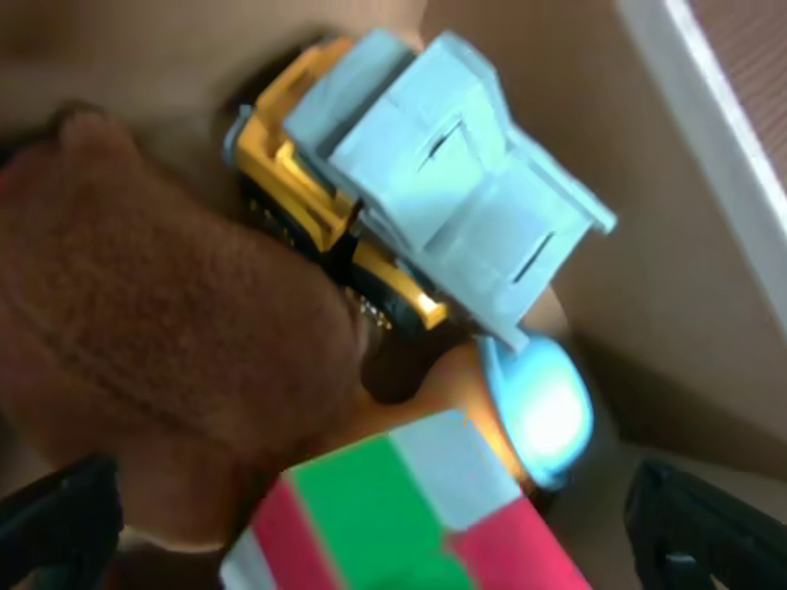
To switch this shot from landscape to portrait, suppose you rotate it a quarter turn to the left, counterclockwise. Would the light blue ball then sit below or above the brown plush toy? Above
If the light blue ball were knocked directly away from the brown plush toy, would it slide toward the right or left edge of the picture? Right
